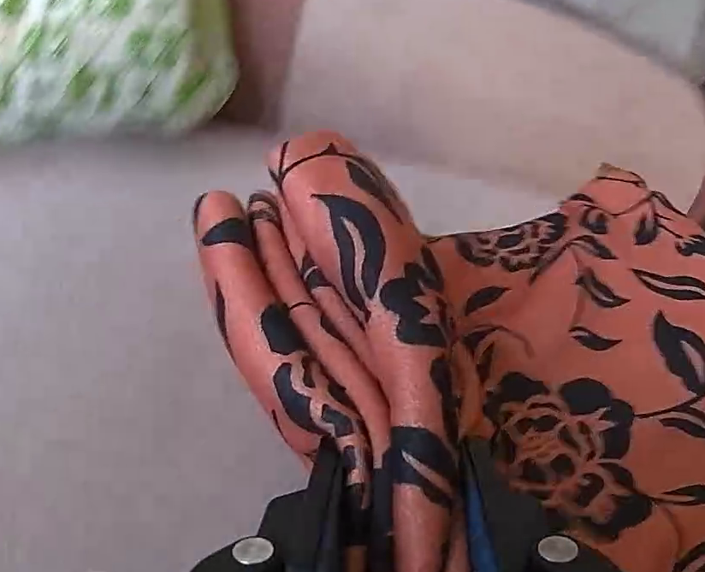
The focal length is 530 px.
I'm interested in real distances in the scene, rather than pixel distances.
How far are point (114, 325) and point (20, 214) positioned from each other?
14.9 cm

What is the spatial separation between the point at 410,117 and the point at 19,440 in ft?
1.485

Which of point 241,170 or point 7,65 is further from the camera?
point 241,170

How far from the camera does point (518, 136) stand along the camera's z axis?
0.547 meters

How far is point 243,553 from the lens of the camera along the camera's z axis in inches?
2.80

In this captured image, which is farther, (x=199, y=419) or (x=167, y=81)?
(x=167, y=81)

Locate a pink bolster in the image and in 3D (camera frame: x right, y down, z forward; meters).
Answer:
(486, 71), at (0.140, -0.235, 0.525)

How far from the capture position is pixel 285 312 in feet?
0.364

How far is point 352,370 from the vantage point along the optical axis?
0.338 ft

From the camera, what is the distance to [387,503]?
8.8cm

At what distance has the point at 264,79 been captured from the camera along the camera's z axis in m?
0.496

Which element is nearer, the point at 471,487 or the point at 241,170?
the point at 471,487

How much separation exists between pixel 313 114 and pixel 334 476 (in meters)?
0.470

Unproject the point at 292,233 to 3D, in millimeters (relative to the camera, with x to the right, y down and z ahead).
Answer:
(-14, -12, 123)

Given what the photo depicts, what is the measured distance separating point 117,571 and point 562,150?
58.4cm

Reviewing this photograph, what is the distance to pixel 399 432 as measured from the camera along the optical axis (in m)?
0.092

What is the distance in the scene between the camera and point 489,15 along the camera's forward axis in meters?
0.529

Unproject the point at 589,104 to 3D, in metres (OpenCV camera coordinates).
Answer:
(0.281, -0.223, 0.563)
